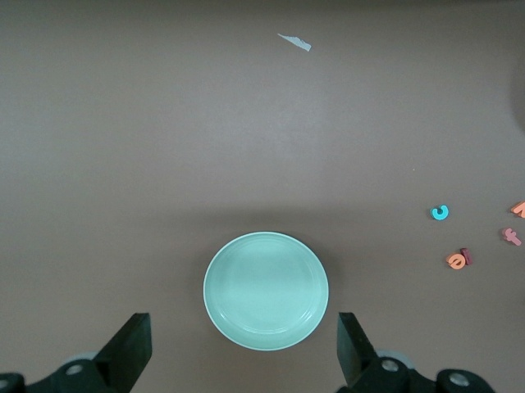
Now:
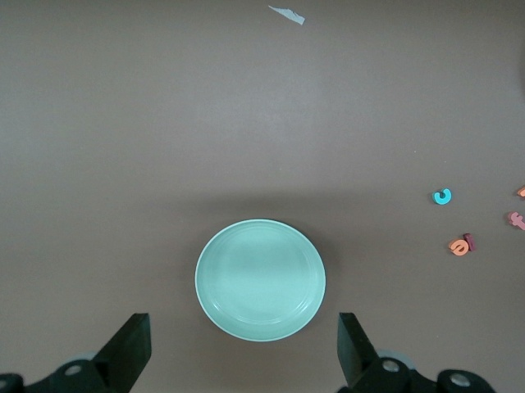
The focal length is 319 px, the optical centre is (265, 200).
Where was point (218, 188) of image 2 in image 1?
[227, 202]
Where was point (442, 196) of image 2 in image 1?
[440, 212]
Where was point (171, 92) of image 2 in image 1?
[184, 110]
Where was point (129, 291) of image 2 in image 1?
[138, 300]
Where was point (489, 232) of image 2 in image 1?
[484, 247]
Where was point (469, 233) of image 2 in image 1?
[466, 248]
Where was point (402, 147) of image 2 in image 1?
[402, 166]
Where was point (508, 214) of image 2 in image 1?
[502, 230]
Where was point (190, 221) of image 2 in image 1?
[200, 233]
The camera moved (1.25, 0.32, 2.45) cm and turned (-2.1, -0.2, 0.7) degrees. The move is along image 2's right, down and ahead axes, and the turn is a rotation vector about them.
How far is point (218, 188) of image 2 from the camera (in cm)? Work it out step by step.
In image 1: (227, 202)
Lens distortion: small
With the camera's turn undone = (227, 202) rotated by (2.1, 0.2, -0.7) degrees = (228, 191)
Parallax in x = 228 − 218 = 10 px
Pixels from centre = 228 − 265 = -37 px
Depth = (focal length × move right − pixels from centre × move ahead) / parallax = (319 × 1.25 − (-37) × 2.45) / 10 = (398.75 − (-90.65)) / 10 = 489.4 / 10 = 48.9 cm
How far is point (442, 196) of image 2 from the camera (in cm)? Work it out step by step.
In image 1: (440, 212)
Lens distortion: small
With the camera's turn undone = (440, 212) rotated by (2.1, 0.2, -0.7) degrees = (441, 198)
Parallax in y = 198 − 196 = 2 px, too small to triangulate
Depth by eye ≈ 47.5 cm
